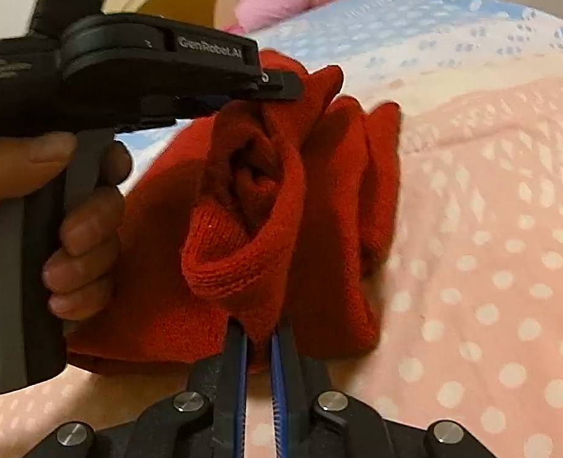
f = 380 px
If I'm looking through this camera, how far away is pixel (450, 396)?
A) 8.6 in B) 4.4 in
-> B
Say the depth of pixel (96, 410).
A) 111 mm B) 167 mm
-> B
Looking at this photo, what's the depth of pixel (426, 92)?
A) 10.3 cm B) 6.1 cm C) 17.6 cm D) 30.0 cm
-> D
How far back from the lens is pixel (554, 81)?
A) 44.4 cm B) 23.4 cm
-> B
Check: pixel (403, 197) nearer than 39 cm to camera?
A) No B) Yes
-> B
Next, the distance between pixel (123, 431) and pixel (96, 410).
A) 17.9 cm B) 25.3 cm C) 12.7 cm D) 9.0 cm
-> C
